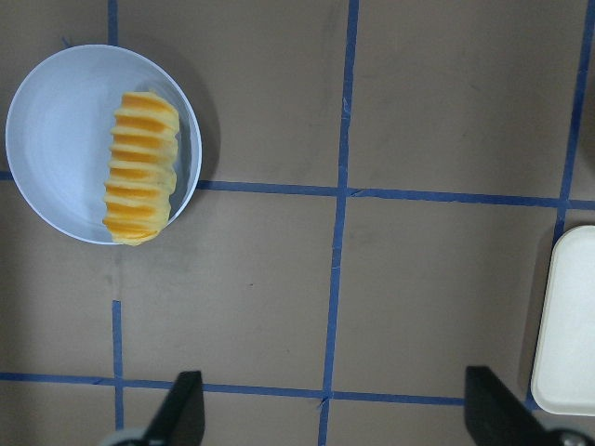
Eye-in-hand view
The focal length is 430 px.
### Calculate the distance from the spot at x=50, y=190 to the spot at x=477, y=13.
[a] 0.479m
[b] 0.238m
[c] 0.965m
a

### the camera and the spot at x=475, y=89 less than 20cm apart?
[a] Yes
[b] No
b

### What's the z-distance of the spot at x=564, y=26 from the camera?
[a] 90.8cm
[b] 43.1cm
b

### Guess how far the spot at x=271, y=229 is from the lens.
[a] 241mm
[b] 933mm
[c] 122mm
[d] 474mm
d

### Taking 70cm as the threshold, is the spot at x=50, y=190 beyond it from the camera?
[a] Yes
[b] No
b

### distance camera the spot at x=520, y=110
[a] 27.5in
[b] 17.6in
b

